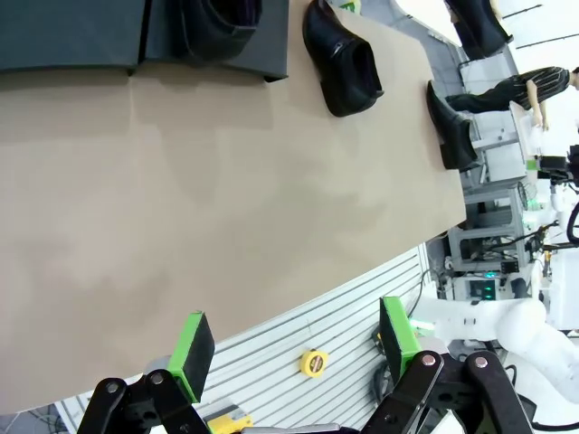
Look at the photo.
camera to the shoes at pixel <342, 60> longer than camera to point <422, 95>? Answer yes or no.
No.
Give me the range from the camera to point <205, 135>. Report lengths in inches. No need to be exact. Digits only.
17
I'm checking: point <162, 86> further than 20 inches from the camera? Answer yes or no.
No.
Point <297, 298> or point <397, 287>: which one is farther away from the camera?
point <397, 287>
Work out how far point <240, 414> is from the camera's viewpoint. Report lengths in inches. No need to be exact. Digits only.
21
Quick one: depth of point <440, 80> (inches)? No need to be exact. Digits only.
119
